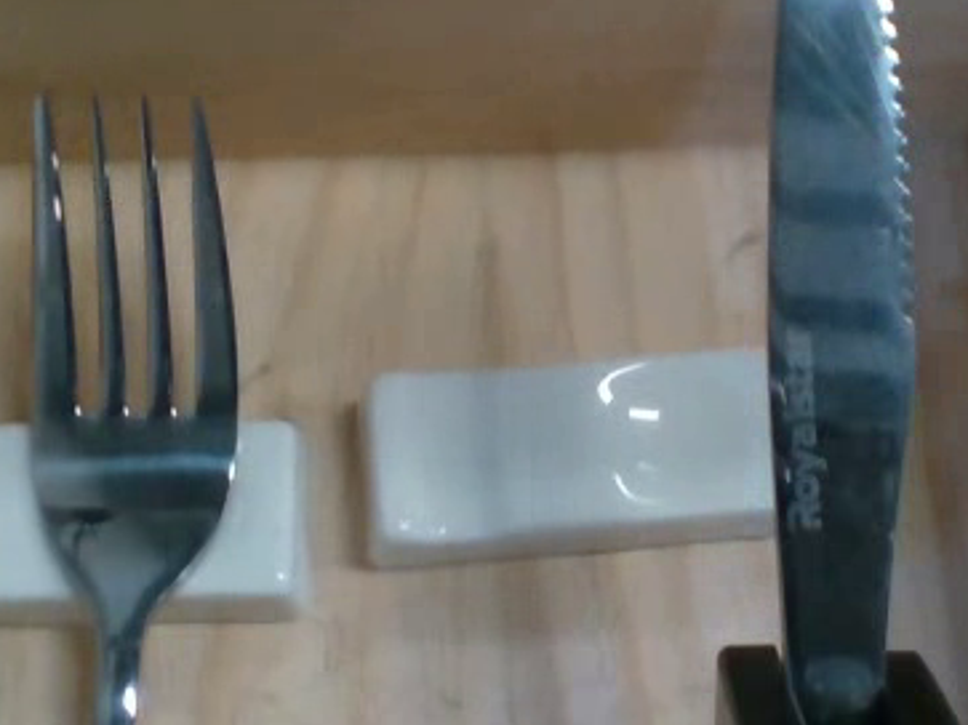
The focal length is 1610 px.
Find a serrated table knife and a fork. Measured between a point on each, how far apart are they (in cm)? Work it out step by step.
Serrated table knife: at (836, 267), depth ≈ 16.5 cm
Fork: at (129, 481), depth ≈ 26.9 cm
Offset in the image plane ≈ 10.1 cm
Depth offset = 26.9 − 16.5 = 10.4 cm
Total distance = √(offset in the image plane² + depth offset²) = √(10.1² + 10.4²) = 14.5 cm
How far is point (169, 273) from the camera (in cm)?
29.8
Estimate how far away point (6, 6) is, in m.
0.266
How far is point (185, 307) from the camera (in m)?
0.297
